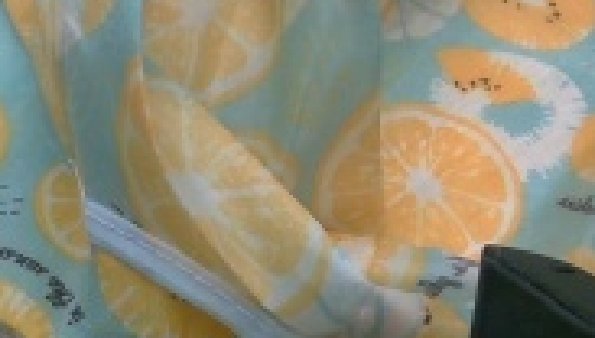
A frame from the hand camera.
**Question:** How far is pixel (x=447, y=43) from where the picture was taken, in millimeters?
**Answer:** 232 millimetres

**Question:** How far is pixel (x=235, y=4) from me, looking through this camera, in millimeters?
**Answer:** 147 millimetres

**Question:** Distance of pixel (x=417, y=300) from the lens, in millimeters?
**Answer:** 123 millimetres

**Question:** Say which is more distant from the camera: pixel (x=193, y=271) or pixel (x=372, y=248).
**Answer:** pixel (x=372, y=248)

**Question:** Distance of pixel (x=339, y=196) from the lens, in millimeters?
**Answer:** 159 millimetres

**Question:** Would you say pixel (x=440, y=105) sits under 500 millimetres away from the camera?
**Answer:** yes

